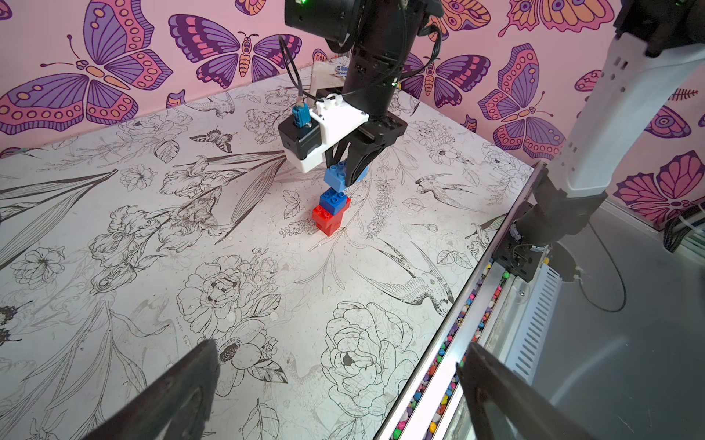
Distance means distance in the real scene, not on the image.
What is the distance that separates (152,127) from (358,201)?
0.464 meters

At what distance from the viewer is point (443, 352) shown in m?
0.353

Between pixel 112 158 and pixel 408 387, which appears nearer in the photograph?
pixel 408 387

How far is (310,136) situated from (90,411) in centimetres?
35.8

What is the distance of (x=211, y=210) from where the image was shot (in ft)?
1.412

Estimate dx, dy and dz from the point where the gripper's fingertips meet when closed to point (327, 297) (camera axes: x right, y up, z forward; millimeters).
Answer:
(-21, -66, 278)

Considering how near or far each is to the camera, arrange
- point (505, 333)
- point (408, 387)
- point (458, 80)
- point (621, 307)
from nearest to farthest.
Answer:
point (408, 387), point (505, 333), point (621, 307), point (458, 80)

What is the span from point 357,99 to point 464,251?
0.340 metres

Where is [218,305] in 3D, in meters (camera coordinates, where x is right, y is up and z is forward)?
(-0.171, -0.118, 0.344)

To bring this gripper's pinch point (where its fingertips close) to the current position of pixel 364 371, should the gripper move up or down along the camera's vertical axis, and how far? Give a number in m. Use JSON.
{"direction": "down", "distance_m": 0.142}

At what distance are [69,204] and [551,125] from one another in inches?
40.01

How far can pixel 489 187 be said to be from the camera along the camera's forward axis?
58.2 cm

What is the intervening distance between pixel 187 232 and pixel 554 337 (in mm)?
606

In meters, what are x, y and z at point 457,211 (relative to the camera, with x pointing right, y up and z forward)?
(0.245, 0.007, 0.521)

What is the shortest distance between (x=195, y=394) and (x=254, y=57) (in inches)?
31.57

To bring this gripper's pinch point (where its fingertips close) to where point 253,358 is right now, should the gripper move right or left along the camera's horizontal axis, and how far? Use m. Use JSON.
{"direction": "left", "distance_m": 0.112}

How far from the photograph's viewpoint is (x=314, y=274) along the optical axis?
1.284 feet

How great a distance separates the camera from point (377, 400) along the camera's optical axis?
307 millimetres

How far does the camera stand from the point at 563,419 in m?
0.061

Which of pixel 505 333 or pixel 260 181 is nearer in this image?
pixel 505 333

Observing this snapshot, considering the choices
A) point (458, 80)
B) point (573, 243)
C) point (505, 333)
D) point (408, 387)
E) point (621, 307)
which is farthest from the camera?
point (458, 80)

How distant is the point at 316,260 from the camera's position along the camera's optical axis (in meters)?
0.405

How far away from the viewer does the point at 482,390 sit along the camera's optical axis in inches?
3.37

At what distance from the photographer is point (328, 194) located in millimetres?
388

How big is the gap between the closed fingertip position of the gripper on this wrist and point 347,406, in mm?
264

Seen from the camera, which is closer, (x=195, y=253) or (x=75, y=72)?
(x=195, y=253)

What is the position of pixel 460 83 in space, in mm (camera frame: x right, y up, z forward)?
(347, 360, 718)
